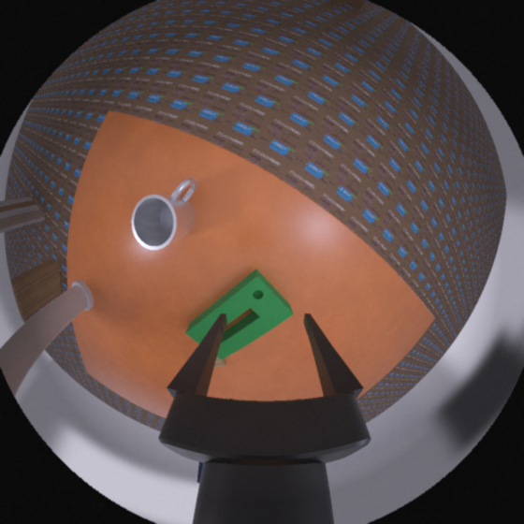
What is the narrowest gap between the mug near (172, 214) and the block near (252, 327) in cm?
12.7

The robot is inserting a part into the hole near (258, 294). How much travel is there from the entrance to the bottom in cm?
1.3

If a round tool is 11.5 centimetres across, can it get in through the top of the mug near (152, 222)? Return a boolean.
false

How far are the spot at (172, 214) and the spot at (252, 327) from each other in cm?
23.4

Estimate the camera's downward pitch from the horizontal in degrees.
71

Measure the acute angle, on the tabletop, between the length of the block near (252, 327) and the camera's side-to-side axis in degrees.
40

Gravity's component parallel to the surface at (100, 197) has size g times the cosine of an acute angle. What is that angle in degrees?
90

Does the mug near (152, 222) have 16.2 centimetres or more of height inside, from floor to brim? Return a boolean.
false

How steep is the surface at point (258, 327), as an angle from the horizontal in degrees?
0

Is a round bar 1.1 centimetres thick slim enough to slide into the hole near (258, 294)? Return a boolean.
true

